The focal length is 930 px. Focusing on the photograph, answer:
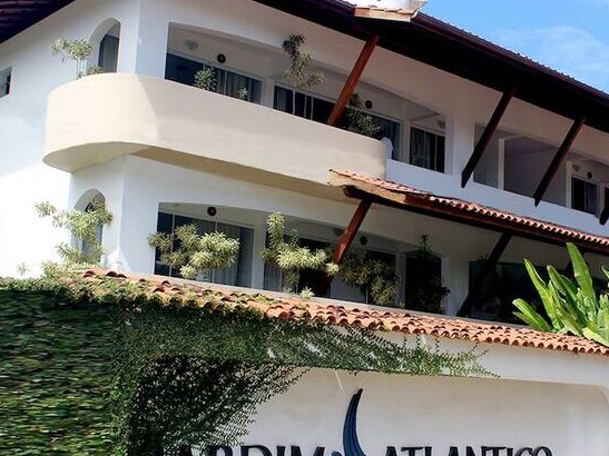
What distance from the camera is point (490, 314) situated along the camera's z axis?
1999cm

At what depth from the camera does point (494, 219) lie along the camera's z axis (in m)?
16.7

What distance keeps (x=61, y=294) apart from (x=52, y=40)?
10.5 metres

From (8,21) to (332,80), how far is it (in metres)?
6.39

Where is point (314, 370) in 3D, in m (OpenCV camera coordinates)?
(0.11, 1.64, 10.61)

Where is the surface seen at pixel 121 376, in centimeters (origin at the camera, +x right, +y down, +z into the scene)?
(-167, 137, 862)

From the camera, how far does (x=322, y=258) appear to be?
51.6ft

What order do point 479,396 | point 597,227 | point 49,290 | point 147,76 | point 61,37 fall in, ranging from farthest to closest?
1. point 597,227
2. point 61,37
3. point 147,76
4. point 479,396
5. point 49,290

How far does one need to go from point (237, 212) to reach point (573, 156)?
10457mm

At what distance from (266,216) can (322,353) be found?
7.13 metres

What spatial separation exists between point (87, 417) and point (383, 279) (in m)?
9.65

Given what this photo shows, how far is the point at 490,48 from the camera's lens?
57.8ft

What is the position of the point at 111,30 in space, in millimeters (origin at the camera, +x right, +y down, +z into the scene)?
(-3393, -3486, 16735)

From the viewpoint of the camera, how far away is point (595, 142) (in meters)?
22.9

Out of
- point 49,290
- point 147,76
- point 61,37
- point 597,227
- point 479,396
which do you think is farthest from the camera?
point 597,227

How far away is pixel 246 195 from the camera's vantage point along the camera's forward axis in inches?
633

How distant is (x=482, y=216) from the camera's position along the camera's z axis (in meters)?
16.5

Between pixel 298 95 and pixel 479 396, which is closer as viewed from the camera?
pixel 479 396

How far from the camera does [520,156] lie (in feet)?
79.5

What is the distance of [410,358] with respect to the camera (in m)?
11.1

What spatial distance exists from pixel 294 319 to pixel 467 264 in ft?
35.0

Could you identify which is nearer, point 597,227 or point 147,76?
point 147,76
